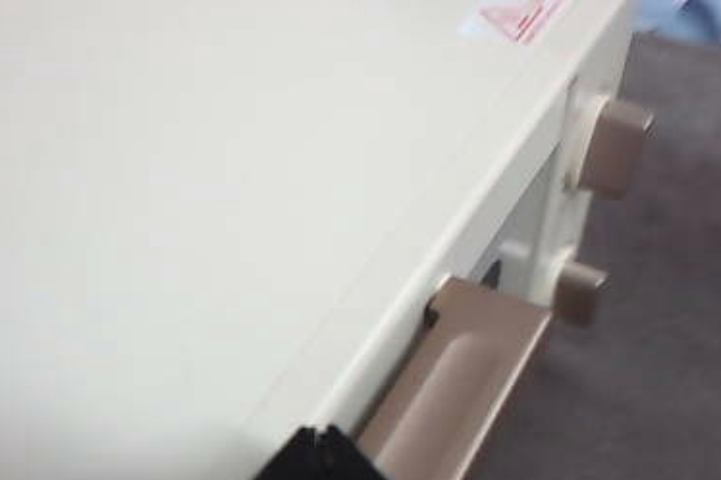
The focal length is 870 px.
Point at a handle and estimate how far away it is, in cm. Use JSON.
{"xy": [425, 432], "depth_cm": 18.9}
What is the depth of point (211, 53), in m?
0.258
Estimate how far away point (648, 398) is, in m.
0.415
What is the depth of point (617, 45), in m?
0.286
